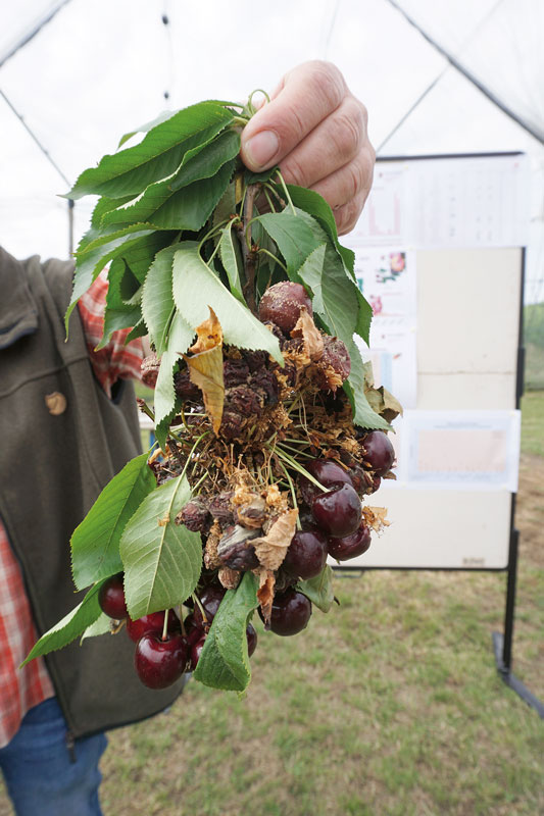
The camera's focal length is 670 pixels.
Prompt: Looking at the dark red cherry near (160,659), how wide is it, in centimeters?
Response: Roughly 2.5 cm.

Prompt: Looking at the bunch of leaves near (166,298), how wide is it, in centimeters?
Response: Roughly 14.2 cm.

Prompt: The bunch of leaves near (166,298) length, in centimeters?
Response: I'd guess 27.9 cm.

